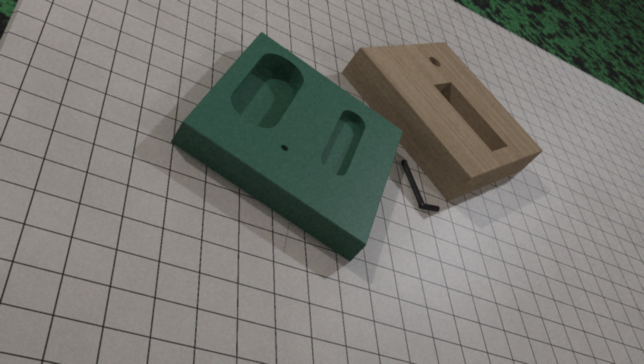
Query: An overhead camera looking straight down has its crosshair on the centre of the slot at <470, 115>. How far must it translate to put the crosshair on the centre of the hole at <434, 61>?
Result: Approx. 5.6 centimetres.
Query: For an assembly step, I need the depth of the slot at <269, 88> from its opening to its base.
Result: Approx. 1.3 centimetres.
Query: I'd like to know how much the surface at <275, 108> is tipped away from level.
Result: Approx. 0 deg.
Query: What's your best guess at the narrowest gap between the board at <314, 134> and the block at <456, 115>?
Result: Approx. 1.2 centimetres.
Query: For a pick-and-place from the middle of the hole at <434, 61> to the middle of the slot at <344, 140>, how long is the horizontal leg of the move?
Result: Approx. 15.5 centimetres.
